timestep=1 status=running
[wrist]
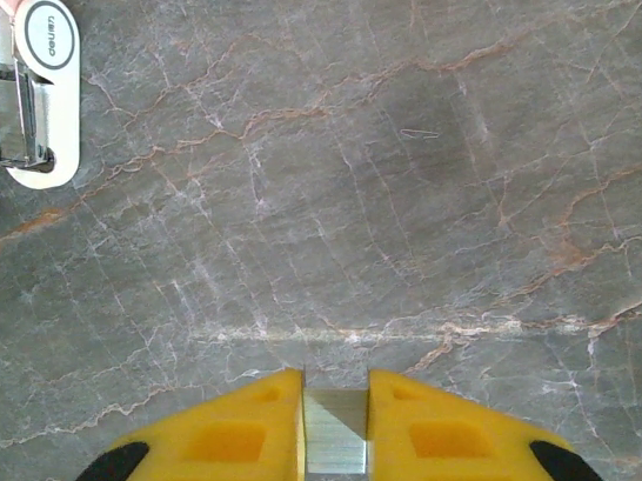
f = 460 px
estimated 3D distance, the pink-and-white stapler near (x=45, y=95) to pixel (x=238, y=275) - 9.0 cm.
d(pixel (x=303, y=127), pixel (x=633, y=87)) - 10.2 cm.
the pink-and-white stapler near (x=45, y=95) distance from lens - 15.6 cm.
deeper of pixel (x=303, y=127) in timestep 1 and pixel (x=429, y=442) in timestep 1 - Pixel (x=303, y=127) in timestep 1.
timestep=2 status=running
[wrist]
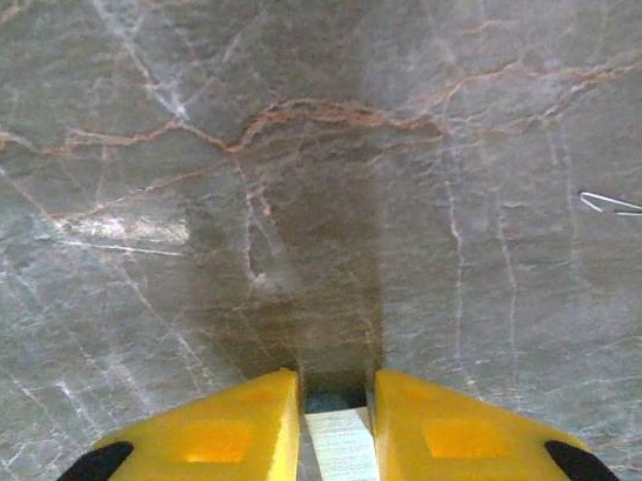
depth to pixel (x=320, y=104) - 6.5 cm.
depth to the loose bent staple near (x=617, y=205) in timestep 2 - 7.3 cm.
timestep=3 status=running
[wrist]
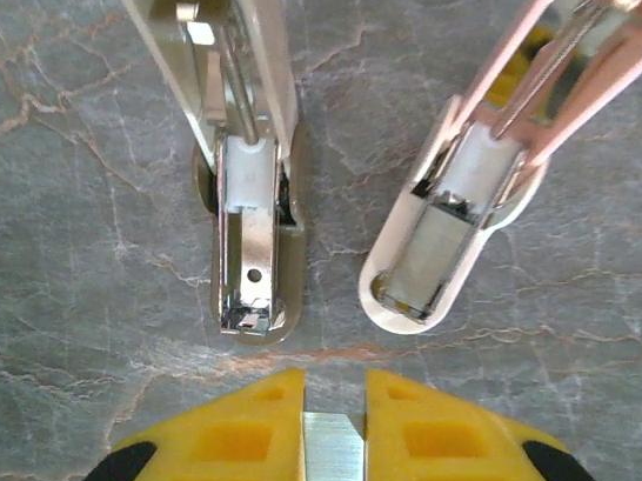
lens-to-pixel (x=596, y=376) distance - 13.6 cm.
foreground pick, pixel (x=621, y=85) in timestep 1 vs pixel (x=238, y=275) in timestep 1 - Pixel (x=621, y=85) in timestep 1.
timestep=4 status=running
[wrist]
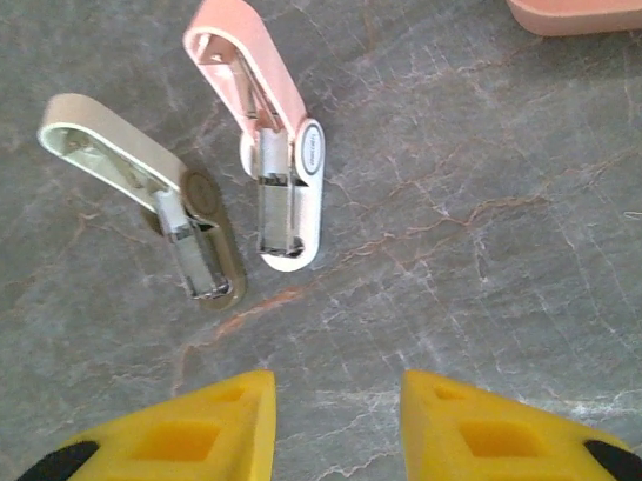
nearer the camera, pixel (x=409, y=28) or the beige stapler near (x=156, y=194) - Pixel (x=409, y=28).
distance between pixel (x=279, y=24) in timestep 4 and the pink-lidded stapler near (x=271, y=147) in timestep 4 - 6.0 cm.
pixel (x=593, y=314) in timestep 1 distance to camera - 15.0 cm.
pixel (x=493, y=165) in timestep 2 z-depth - 6.9 cm.
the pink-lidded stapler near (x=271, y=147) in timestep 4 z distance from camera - 18.7 cm.
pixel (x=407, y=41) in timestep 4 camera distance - 18.1 cm.
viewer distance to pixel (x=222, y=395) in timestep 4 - 8.1 cm.
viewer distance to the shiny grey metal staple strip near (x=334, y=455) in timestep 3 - 9.7 cm.
